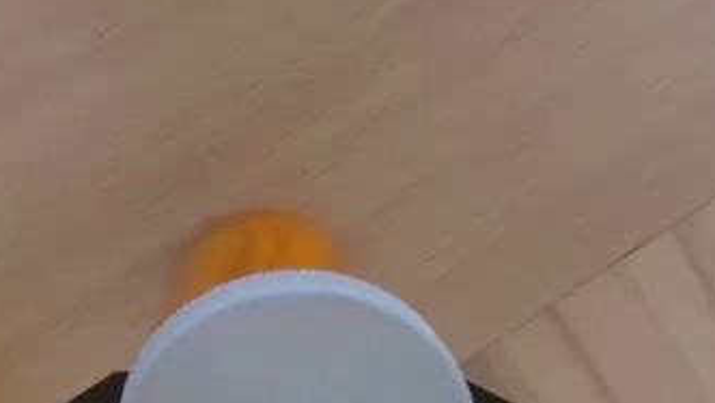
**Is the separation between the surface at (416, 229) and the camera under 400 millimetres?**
yes

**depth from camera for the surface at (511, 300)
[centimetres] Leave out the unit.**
15.8

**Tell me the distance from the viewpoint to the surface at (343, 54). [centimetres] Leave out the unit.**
14.3

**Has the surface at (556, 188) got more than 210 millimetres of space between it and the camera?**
no

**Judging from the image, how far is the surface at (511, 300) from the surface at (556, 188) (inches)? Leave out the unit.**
1.0

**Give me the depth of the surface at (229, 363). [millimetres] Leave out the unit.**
78

